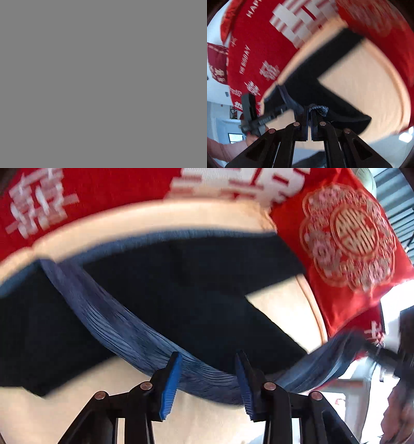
1. Depth reading at the black pants seen at (306, 79) (cm)? Reply in plain English.
Relative to the camera, the black pants seen at (306, 79) sits at a depth of 33.5 cm.
2. Calculate the distance from the black pants seen at (306, 79) to the red cover seen at (258, 51). Use cm. Reply in plain English.
The black pants seen at (306, 79) and the red cover seen at (258, 51) sit about 36.1 cm from each other.
3. Compute the depth of the cushion seen at (362, 82) in camera coordinates. Use cm. Reply in plain English.
From where the picture was taken, the cushion seen at (362, 82) is about 18.2 cm away.
4. From the camera's point of view, which is nearer: the red cover seen at (258, 51) or pixel (261, 69)? Reply in plain English.
From the camera's viewpoint, the closer of the red cover seen at (258, 51) and pixel (261, 69) is the red cover seen at (258, 51).
5. In terms of distance from the camera, by what margin does pixel (252, 78) exceed pixel (298, 128) (cm)? Reply in plain English.
The depth gap between pixel (298, 128) and the farther pixel (252, 78) is 48.7 cm.
